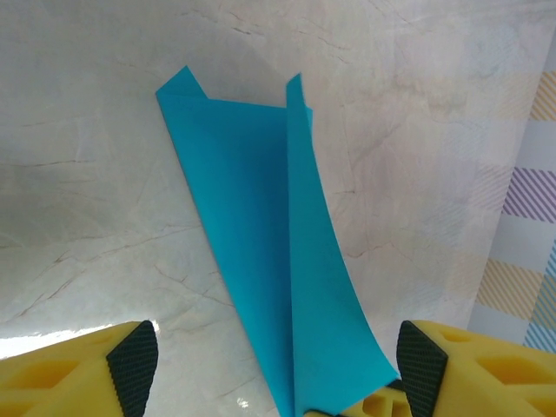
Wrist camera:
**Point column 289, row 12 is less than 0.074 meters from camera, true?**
no

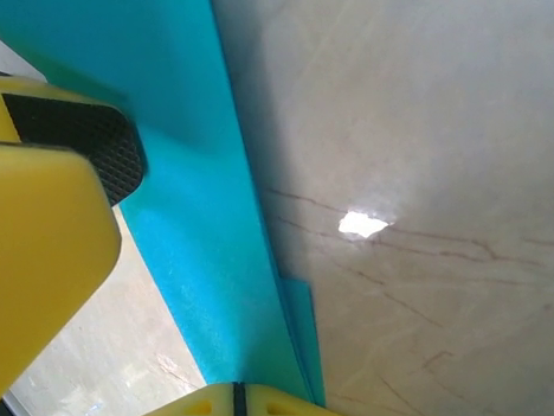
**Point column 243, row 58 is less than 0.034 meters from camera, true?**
no

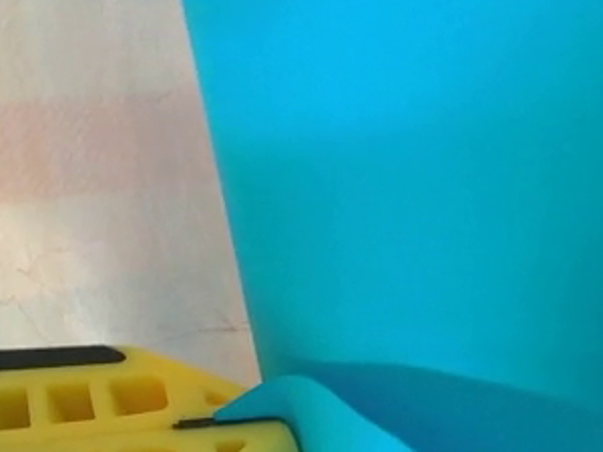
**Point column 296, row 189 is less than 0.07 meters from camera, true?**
no

